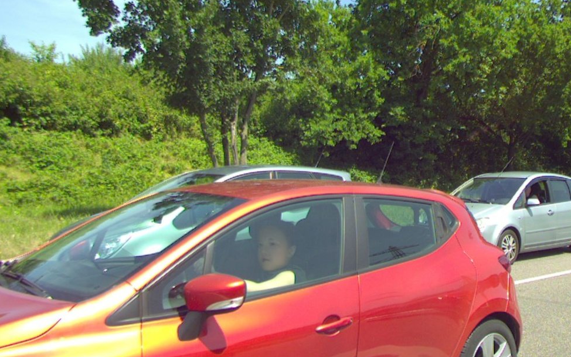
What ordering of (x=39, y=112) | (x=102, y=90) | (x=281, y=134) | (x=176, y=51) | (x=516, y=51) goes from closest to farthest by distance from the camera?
(x=176, y=51) < (x=39, y=112) < (x=102, y=90) < (x=516, y=51) < (x=281, y=134)

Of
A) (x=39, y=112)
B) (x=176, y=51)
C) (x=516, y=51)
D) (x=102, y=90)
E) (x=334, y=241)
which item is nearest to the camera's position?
(x=334, y=241)

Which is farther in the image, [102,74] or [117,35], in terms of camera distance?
[102,74]

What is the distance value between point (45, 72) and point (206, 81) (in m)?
14.7

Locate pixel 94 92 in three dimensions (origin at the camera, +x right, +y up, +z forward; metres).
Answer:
(-7.27, 3.21, 23.14)

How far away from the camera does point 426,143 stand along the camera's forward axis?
89.5 feet

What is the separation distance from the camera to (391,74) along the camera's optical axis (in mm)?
27880

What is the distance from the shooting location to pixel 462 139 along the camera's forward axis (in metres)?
37.7

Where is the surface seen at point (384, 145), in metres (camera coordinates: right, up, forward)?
(4.74, 1.52, 27.44)

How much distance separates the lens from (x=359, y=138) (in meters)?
29.1

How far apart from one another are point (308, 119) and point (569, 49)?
1104 centimetres

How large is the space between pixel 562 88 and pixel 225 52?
1534cm

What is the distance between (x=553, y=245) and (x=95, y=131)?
55.9ft

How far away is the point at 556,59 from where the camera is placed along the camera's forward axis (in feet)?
73.7

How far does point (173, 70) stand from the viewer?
11918 mm

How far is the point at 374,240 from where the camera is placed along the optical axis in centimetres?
401

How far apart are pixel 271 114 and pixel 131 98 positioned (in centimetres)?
684

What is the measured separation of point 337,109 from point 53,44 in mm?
12274

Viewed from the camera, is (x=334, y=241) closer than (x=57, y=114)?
Yes

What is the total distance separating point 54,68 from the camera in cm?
2411

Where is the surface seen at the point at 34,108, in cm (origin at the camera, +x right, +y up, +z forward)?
(-865, 237, 2112)

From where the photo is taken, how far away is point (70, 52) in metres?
25.9

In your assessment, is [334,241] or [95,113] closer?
[334,241]
